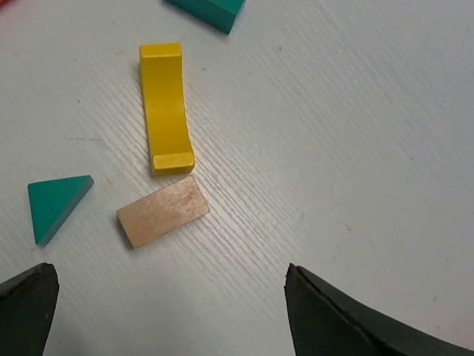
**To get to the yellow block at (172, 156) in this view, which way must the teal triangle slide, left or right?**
Right.

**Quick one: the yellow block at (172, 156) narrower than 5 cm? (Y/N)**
Y.

